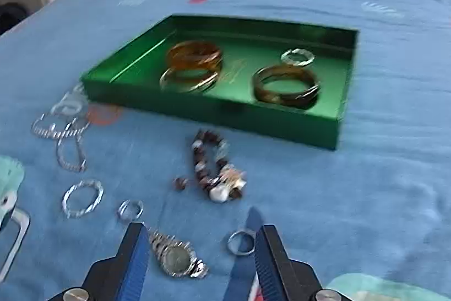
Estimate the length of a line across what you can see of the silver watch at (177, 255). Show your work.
Real size ≈ 2.6 cm
Opposite edges: (171, 277), (182, 241)
Size in the image = √((182 - 171)² + (277 - 241)²) = 38 px
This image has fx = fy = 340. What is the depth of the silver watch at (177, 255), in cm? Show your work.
Distance from the camera = focal length · real size / size in the image = 340 · 2.6 / 38 = 23.3 cm
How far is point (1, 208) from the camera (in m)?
0.289
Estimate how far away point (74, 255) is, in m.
0.242
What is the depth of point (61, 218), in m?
0.272
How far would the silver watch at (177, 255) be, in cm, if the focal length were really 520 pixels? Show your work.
Distance from the camera = focal length · real size / size in the image = 520 · 2.6 / 38 = 35.6 cm
